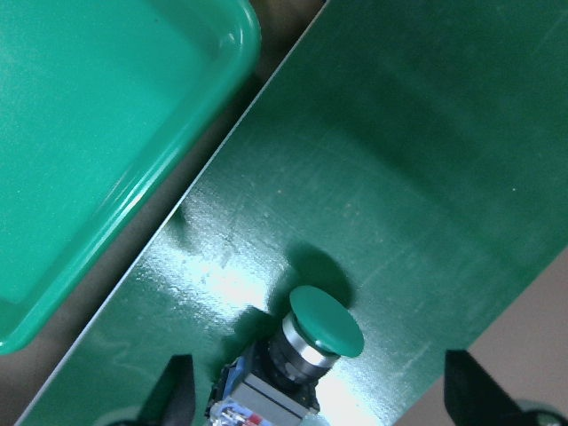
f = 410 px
**Give me the depth of pixel (3, 94).**
around 22.5 centimeters

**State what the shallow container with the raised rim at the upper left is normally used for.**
It is a tray, normally used for holding or carrying items.

**depth of the green button at (306, 349)**
around 17.0 centimeters

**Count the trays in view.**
There is one tray in view.

**Depth to pixel (351, 192), please.**
around 18.1 centimeters

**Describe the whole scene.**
A push button with a round green cap and a silver collar lies on a scuffed dark green surface, near the dark gripper parts at the bottom edge. A bright green tray is partly visible at the upper left, and a bright light reflects off the surface beside the button.

